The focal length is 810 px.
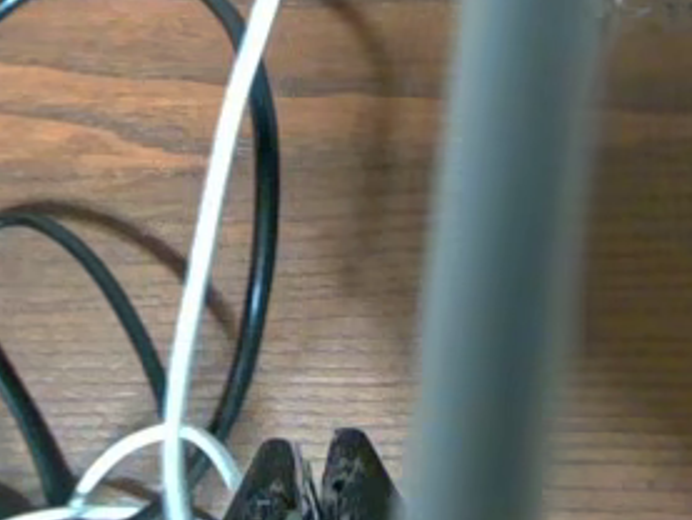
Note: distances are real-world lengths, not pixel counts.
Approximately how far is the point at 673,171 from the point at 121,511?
16.7cm

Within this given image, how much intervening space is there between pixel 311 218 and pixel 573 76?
8.0 centimetres

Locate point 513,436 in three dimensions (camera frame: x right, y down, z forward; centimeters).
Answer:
(4.1, 4.3, 20.5)

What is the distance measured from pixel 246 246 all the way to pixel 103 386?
52mm

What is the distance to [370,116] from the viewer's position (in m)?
0.219

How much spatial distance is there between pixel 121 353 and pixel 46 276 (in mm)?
30

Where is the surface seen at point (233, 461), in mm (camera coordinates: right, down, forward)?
(-28, 50, 204)

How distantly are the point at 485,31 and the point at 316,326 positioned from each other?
9.3 centimetres

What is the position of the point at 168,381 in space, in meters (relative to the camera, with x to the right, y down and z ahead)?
(-0.046, 0.031, 0.209)

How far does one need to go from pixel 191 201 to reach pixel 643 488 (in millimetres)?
135

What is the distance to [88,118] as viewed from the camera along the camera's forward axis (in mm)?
221

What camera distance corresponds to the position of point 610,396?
0.680 ft

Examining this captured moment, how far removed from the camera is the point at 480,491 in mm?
202

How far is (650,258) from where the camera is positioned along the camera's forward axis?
0.212m

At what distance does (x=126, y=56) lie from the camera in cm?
22.4

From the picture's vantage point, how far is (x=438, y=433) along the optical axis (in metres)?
0.205

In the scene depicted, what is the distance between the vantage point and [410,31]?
0.223 metres

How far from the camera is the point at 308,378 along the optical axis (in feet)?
0.687
